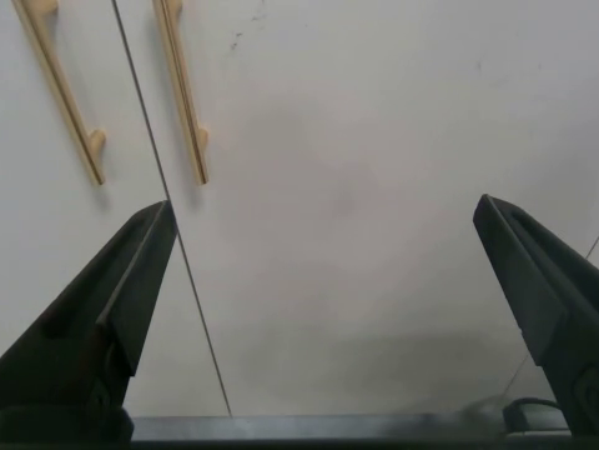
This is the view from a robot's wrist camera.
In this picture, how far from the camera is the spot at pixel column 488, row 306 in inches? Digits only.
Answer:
17.1
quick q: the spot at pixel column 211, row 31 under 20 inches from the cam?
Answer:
Yes.
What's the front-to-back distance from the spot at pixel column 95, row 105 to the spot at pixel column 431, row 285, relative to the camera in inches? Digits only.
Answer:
5.3
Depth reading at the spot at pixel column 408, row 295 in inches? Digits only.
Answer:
16.5
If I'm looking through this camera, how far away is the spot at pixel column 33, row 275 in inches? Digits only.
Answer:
15.1
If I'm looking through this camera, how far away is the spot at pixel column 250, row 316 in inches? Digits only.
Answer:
17.3
